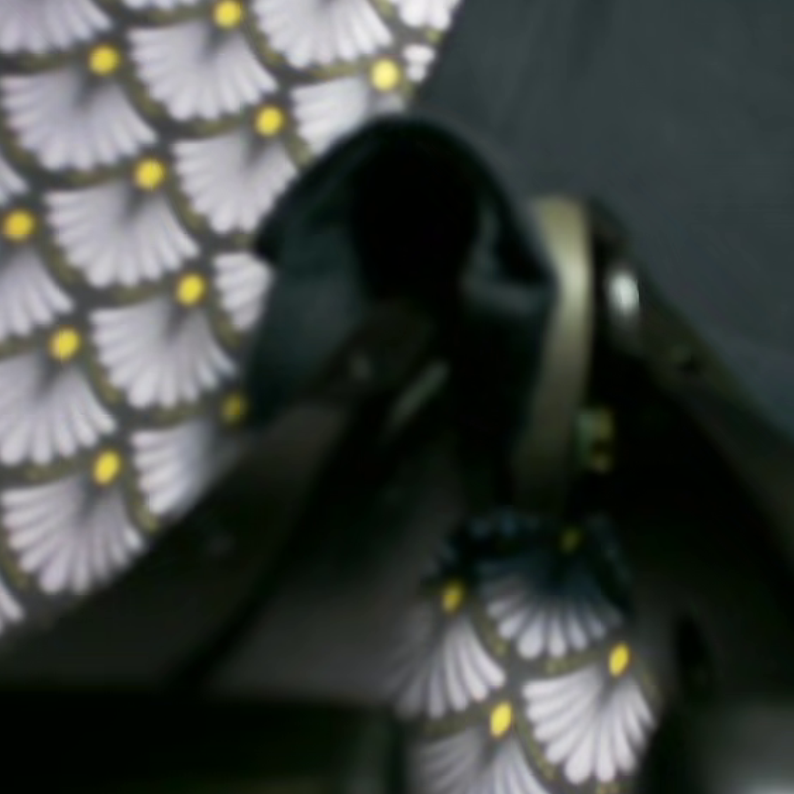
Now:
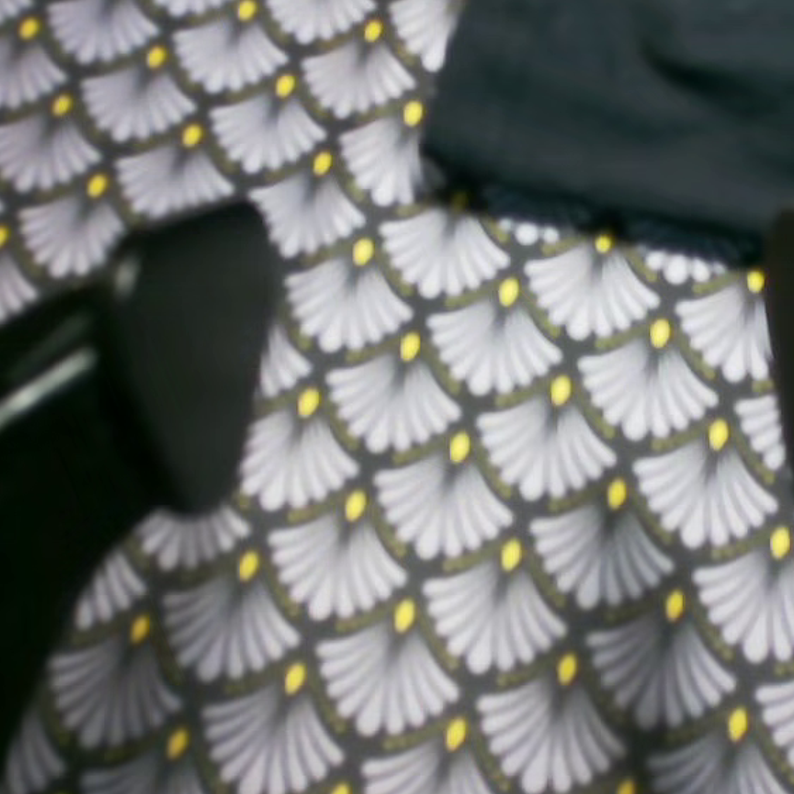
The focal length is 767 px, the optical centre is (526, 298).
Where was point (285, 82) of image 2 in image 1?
[147, 170]
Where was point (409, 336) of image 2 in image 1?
hidden
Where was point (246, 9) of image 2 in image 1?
[103, 59]
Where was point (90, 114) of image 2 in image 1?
out of view
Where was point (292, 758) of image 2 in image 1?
out of view
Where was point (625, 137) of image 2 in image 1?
hidden
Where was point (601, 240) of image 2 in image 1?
hidden
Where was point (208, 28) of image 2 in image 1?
[48, 79]
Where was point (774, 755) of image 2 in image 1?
out of view
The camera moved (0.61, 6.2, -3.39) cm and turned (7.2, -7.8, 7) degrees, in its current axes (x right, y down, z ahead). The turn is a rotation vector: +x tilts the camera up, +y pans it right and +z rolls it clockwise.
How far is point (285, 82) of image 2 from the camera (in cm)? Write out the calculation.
Match in image 1: (147, 170)
Lens distortion: small
Without the rotation = (147, 170) rotated by (-7.2, 7.8, -7) degrees = (266, 310)
Disparity in y = 310 - 82 = 228 px
Pixels from centre = 310 - 298 = 12 px
Depth = (focal length · move down - pixels from centre · move ahead) / disparity = (767 · 6.2 - 12 · (-3.39)) / 228 = (4755.4 - (-40.68)) / 228 = 4796.08 / 228 = 21.0 cm
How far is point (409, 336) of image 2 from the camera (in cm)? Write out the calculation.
Match in image 1: hidden, so can't triangulate
Depth ≈ 19.3 cm
